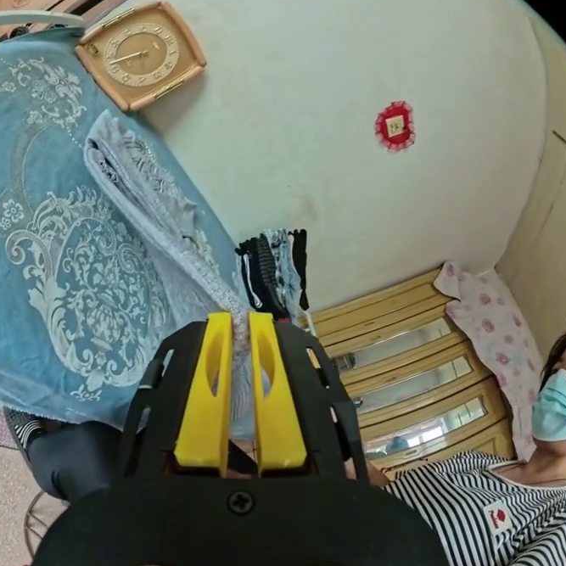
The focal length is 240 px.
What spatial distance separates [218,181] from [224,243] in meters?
0.379

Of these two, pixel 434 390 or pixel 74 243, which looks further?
pixel 434 390

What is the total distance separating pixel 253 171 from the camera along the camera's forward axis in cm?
132.3

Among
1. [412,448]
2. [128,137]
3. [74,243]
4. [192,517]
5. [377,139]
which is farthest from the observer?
[412,448]

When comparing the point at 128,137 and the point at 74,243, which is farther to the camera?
the point at 128,137

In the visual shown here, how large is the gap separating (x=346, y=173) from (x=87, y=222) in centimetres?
147.0

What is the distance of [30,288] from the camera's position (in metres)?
0.236

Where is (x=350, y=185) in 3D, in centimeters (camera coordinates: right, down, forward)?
(47.0, -66.2, 154.5)

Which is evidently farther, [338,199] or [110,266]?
[338,199]

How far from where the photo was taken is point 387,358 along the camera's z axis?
2.218 metres

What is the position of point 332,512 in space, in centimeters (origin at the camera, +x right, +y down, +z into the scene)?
(1.5, 5.4, 4.0)

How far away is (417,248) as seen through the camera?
219.7cm

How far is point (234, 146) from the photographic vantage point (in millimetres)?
1177

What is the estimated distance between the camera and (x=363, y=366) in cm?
226.9

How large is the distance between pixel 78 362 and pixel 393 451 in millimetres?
2560

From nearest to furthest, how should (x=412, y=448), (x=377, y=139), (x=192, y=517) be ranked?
(x=192, y=517)
(x=377, y=139)
(x=412, y=448)

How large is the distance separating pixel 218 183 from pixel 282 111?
0.542 metres

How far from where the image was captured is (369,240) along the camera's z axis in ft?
6.562

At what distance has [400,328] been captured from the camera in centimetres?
228.0

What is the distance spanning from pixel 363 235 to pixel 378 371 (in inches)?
50.69

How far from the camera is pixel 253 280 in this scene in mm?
1438

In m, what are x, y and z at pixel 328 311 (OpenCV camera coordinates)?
(0.517, 0.301, 2.649)

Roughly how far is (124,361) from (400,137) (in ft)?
5.886
